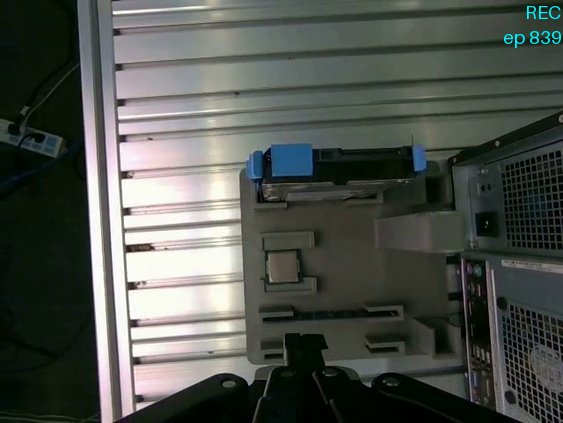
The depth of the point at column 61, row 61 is 47.9 inches.
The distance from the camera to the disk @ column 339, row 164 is 8.9 inches.
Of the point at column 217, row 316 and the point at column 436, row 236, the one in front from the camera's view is the point at column 436, row 236.
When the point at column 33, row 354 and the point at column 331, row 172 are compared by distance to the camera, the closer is the point at column 331, row 172.
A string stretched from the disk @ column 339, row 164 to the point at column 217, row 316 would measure 9.1 inches.
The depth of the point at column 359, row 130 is 15.2 inches.
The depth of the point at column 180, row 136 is 15.0 inches.
